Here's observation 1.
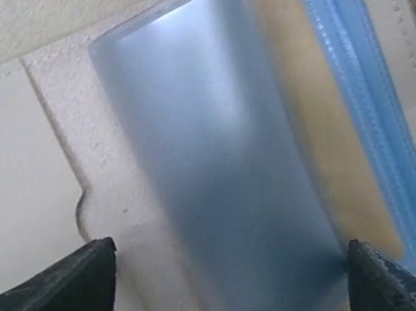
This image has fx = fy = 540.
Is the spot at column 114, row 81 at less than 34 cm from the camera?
yes
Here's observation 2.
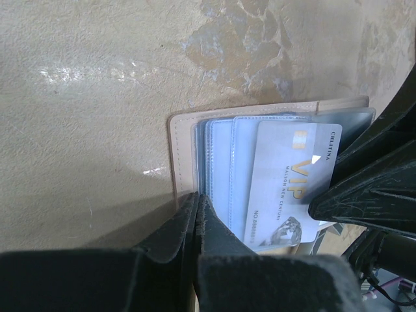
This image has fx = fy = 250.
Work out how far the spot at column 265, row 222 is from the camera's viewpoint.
16.5 cm
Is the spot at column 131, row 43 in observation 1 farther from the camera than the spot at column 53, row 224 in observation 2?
yes
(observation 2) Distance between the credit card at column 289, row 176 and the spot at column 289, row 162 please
0.9 cm
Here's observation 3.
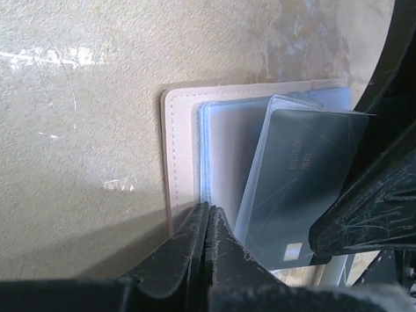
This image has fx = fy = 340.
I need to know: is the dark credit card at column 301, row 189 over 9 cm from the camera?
yes
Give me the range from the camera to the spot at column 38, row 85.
10.4 cm
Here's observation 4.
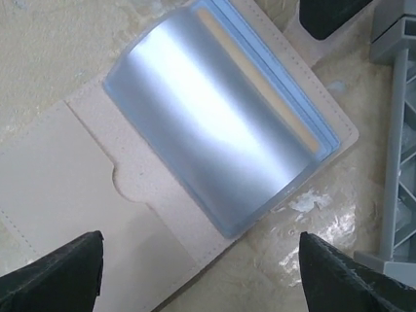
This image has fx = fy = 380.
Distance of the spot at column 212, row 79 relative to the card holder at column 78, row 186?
8.0 cm
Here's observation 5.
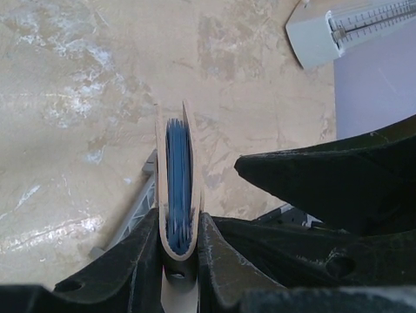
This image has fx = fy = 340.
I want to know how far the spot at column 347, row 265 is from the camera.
11.0 cm
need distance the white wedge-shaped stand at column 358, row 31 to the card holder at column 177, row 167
51.4 cm
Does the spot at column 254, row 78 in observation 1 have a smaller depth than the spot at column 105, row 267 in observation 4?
yes
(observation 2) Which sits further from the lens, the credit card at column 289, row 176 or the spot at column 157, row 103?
the credit card at column 289, row 176
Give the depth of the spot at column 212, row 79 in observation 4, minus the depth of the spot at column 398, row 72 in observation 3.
2.4 cm
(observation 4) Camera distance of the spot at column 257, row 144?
16.7 cm
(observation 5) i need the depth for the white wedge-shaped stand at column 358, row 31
53.5 cm
